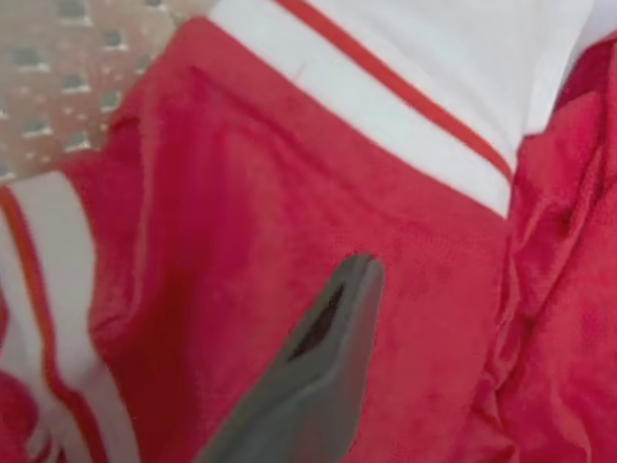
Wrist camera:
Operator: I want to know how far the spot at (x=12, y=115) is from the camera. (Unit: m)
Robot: About 0.163 m
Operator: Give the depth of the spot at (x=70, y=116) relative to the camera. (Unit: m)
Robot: About 0.177 m
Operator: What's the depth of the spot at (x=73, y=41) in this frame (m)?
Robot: About 0.159 m
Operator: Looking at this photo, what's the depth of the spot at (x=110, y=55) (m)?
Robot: About 0.171 m
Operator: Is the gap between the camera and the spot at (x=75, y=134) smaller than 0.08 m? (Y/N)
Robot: N
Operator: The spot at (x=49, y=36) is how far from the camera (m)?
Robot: About 0.153 m
